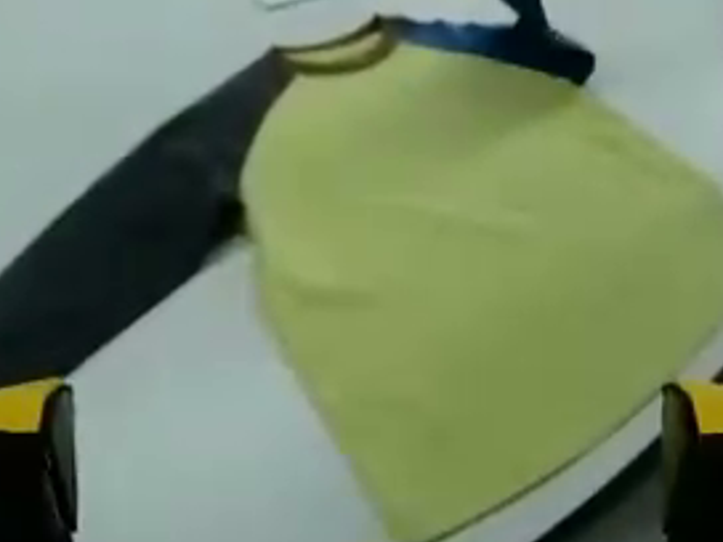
<question>What's the distance to the spot at 657,540 from the camera position? In millimeters, please. Return JSON.</question>
<answer>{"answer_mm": 253}</answer>
<question>Tell me which of the spot at 227,296 and the spot at 594,495 sits nearer to the lens. Return JSON.</question>
<answer>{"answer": "spot at 594,495"}</answer>
<question>Tell me the distance from the camera to the spot at 158,434. In millimeters, please. Return JSON.</question>
<answer>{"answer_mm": 291}</answer>
<question>checking depth order, the spot at 51,131 or the spot at 211,405 nearer the camera? Return JSON.</question>
<answer>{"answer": "spot at 211,405"}</answer>
<question>How far away does the spot at 463,460 sit from the point where this was shot? In millimeters, please. Return JSON.</question>
<answer>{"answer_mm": 286}</answer>
<question>Please give distance of the spot at 158,434 from the spot at 463,460. In millimeters, please. Return JSON.</question>
<answer>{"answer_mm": 164}</answer>
